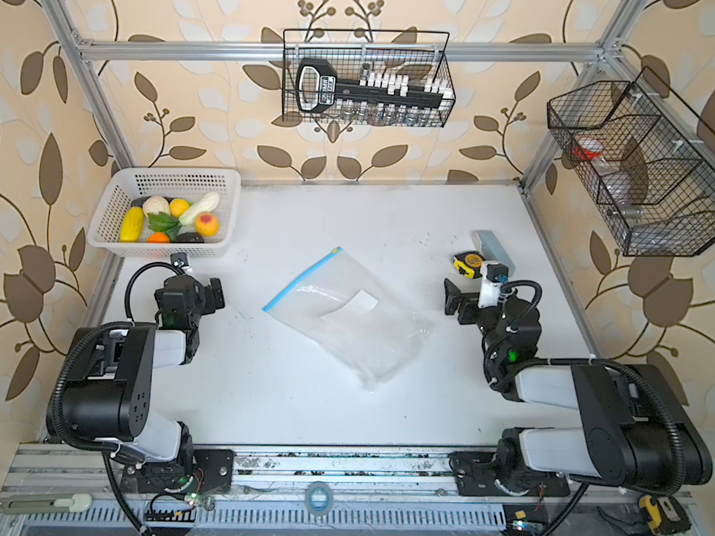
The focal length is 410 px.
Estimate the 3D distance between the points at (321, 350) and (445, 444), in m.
0.300
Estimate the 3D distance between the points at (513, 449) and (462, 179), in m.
0.786
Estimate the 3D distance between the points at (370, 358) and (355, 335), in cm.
6.0
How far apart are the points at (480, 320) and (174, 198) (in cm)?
82.9
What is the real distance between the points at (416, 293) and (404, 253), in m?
0.121
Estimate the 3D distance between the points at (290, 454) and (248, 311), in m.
0.317
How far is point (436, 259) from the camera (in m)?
1.059
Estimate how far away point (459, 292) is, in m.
0.827
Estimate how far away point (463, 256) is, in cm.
103.0
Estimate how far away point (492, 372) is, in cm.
71.5
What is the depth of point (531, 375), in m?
0.635
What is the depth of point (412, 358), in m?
0.901
